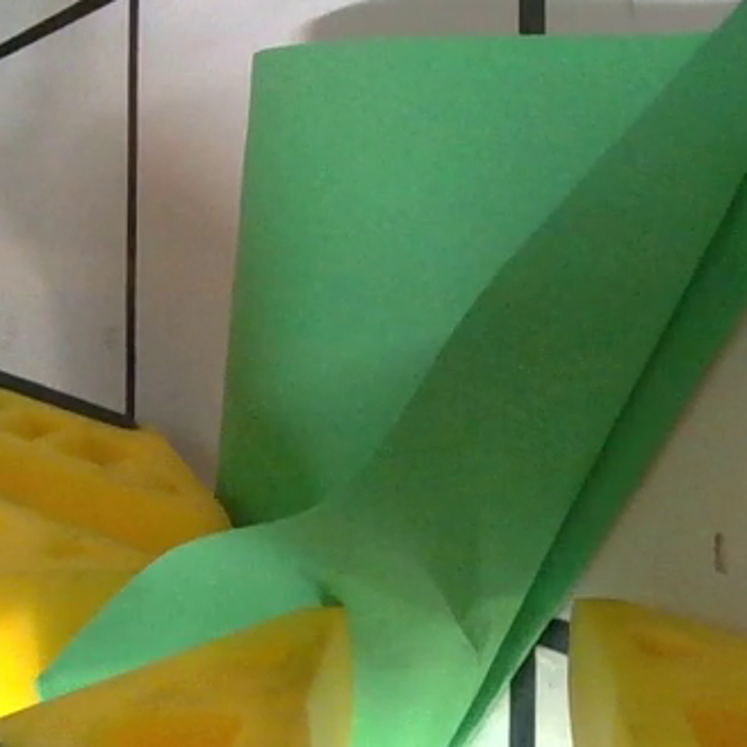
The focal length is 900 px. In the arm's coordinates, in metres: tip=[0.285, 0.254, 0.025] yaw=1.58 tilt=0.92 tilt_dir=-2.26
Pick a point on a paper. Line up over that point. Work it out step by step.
Paper: at (554, 167)
Spot straight below the gripper: (491, 641)
Gap right in the image ≈ 0.006 m
Gap up in the image ≈ 0.051 m
Image right, in the arm's axes = (cos(yaw), sin(yaw)) = (cos(1.58), sin(1.58)) = (-0.009, 1.000)
Image up, in the arm's axes = (-sin(yaw), cos(yaw)) = (-1.000, -0.009)
Move = gap right * image right + gap up * image up = 0.006 * (-0.009, 1.000) + 0.051 * (-1.000, -0.009) = (-0.051, 0.006) m
New position = tip + move = (0.285, 0.254) + (-0.051, 0.006) = (0.234, 0.260) m
Length of the move = sqrt((-0.051)^2 + 0.006^2) = 0.051 m
Lined up to begin with (within 0.02 m)? 0.051 >= 0.02, so no
